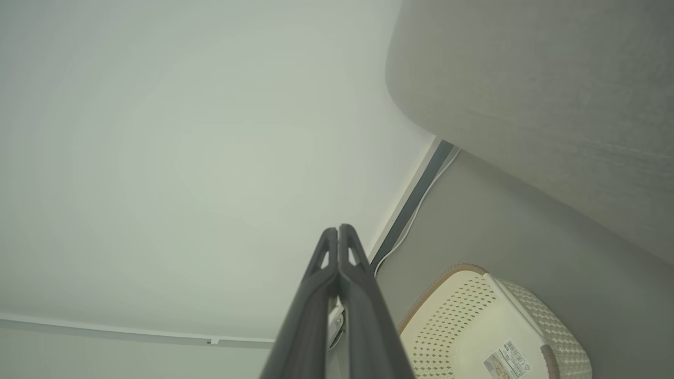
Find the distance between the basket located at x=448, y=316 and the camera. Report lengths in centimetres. 53.1cm.
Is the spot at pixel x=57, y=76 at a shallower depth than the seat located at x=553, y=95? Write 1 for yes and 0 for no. 0
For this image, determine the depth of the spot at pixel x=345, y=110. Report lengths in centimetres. 64.1cm.
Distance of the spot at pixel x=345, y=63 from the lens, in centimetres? 58.4cm.
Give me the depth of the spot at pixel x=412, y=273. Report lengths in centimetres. 78.4cm.
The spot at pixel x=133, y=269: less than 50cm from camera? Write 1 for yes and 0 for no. 0
